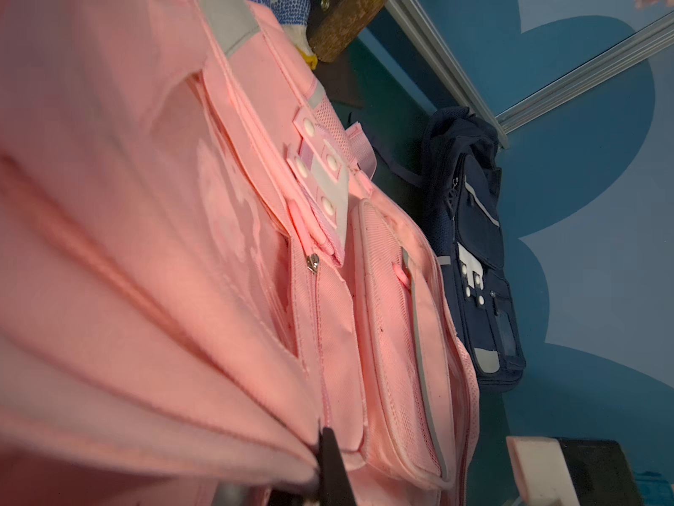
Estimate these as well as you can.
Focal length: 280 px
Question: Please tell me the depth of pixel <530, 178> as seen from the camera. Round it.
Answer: ~62 cm

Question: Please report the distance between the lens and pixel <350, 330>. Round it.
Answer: ~17 cm

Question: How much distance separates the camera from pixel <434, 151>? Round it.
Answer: ~46 cm

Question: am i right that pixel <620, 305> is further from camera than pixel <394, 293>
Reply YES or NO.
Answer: YES

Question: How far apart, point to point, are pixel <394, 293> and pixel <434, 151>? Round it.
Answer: ~32 cm

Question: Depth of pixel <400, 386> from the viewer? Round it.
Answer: ~19 cm

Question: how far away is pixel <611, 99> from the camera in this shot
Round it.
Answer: ~56 cm

